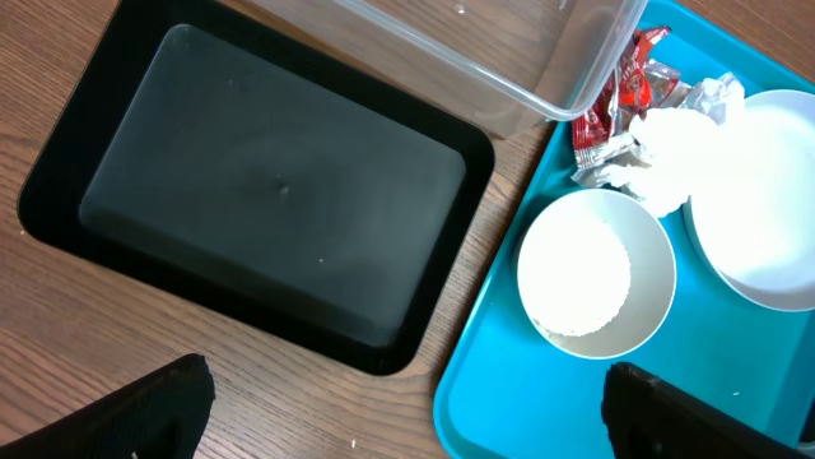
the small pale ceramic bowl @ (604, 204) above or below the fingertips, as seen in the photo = above
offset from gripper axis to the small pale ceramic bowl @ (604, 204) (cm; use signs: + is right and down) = 15, 5
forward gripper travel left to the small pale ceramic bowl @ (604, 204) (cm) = 22
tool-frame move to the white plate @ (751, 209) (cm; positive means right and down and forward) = 30, 7, 26
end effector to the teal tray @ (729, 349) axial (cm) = 20
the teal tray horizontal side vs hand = right
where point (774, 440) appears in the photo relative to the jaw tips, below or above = below
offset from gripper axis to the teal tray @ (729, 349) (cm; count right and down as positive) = 28, 18
